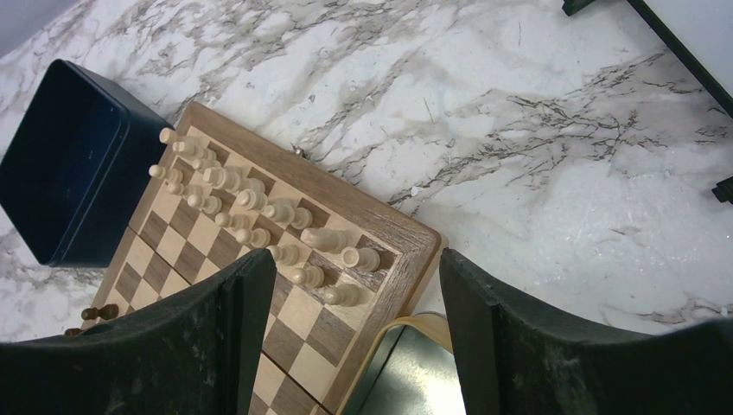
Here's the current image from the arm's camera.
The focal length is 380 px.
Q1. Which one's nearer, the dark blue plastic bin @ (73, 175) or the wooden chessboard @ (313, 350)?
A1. The wooden chessboard is closer.

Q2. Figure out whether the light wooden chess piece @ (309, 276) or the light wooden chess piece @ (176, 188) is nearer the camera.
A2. The light wooden chess piece @ (309, 276), I think.

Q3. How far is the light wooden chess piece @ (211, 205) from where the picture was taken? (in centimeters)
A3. 32.3 cm from the camera.

